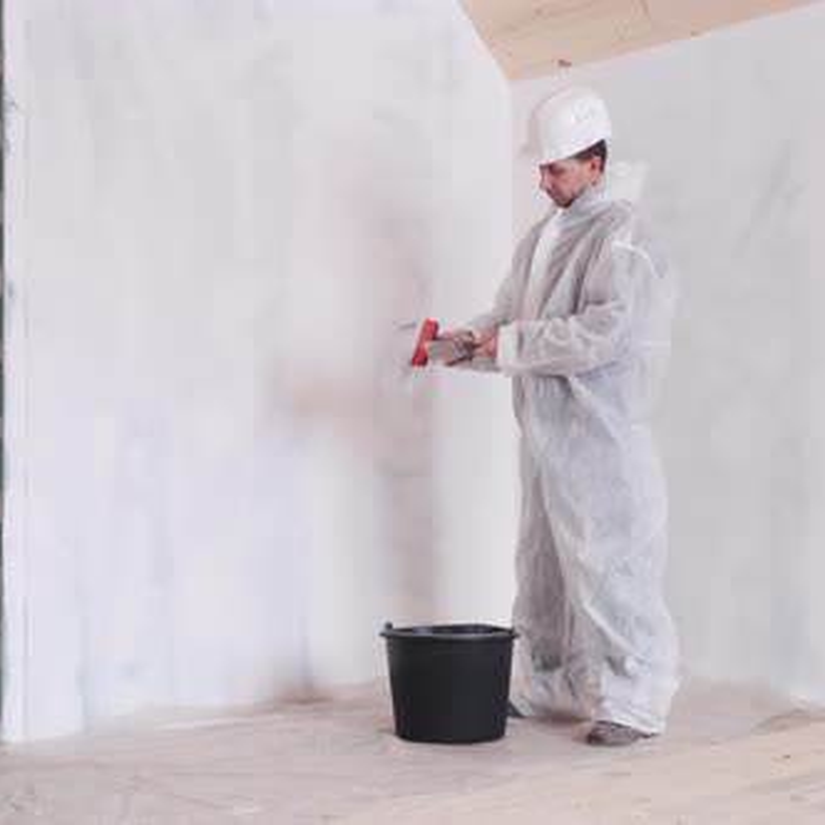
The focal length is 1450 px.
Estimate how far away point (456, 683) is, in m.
2.699
